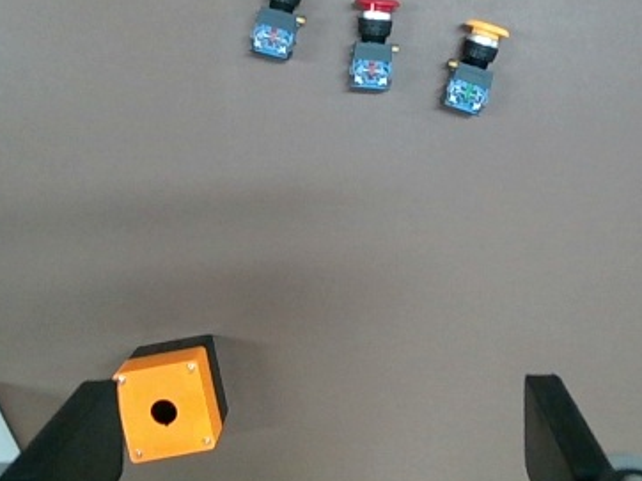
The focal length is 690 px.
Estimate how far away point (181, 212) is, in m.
0.612
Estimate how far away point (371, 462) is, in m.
0.632
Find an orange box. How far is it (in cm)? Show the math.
Pixel: (172, 398)
Opposite edges: (160, 344), (182, 454)
Size in the image = √((182 - 160)² + (454 - 344)²) = 112 px
Physical size ≈ 9.3 cm
Depth = focal length · physical size / size in the image = 690 · 9.3 / 112 = 57.3 cm
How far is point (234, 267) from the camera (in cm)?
61.6
